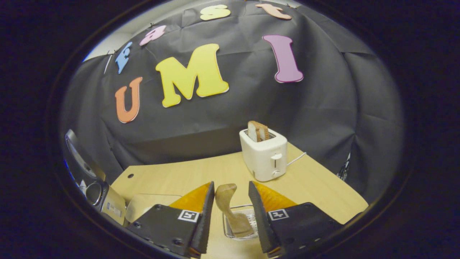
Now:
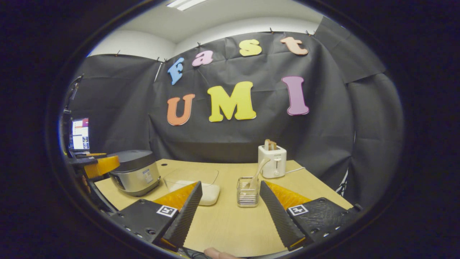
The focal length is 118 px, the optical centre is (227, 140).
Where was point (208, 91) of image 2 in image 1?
[157, 67]
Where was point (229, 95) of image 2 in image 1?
[185, 65]
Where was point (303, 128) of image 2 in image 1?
[297, 99]
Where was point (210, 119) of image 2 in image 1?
[164, 104]
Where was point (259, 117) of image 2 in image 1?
[233, 89]
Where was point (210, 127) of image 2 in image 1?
[167, 115]
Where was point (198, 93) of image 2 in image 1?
[146, 74]
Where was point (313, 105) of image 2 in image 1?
[306, 71]
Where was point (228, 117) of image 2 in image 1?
[188, 96]
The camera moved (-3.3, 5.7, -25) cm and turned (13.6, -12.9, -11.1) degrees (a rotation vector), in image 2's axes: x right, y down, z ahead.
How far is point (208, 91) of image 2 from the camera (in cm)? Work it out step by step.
Match in image 1: (157, 67)
Lens distortion: too large to triangulate
Estimated depth ≈ 86.8 cm
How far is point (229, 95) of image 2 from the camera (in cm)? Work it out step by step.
Match in image 1: (185, 65)
Lens distortion: too large to triangulate
Estimated depth ≈ 81.0 cm
